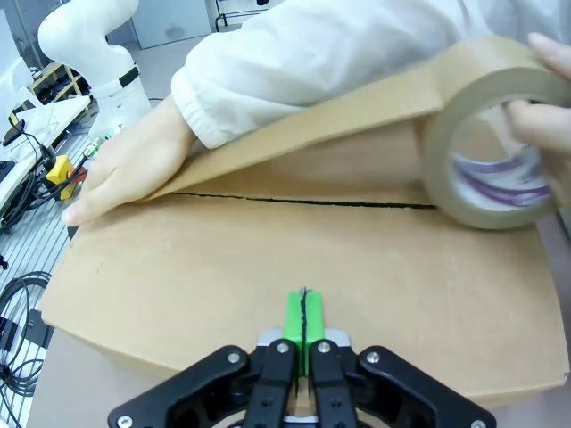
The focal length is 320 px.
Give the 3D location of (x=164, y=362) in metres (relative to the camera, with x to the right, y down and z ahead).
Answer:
(-0.066, 0.076, 0.154)

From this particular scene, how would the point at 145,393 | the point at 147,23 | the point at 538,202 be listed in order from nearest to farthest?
the point at 145,393 < the point at 538,202 < the point at 147,23

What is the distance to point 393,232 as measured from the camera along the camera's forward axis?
0.193 metres

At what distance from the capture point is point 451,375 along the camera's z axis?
0.131 m

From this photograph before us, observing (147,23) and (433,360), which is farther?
(147,23)

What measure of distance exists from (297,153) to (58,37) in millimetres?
494

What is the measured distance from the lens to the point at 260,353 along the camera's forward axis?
0.103 metres

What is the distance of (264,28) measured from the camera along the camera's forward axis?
0.183 m

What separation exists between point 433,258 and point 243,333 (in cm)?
11.7

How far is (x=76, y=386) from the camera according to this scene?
23.6 centimetres

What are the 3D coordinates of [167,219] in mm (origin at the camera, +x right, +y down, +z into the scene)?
(-85, -2, 219)

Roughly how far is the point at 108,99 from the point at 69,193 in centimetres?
24.2

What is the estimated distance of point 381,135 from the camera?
0.845 feet

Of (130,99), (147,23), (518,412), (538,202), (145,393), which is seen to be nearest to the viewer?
(145,393)

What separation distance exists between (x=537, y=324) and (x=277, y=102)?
0.216 m

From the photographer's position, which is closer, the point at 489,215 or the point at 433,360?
the point at 433,360

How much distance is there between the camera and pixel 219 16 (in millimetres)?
3334

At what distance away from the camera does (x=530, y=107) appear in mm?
114

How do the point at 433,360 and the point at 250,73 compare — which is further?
the point at 250,73

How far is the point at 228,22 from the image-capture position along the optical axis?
11.208ft

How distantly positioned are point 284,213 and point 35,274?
0.556 meters

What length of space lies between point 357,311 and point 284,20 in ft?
0.601

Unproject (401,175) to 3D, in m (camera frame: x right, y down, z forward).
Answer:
(0.086, -0.035, 0.225)
